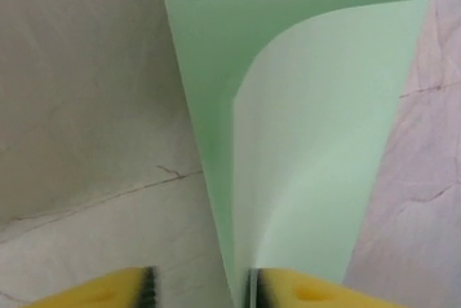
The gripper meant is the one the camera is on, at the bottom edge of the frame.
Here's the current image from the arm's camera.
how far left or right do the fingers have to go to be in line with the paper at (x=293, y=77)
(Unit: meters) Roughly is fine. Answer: Right 0.02 meters
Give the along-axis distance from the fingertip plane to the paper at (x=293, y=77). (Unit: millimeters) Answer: ~37 millimeters
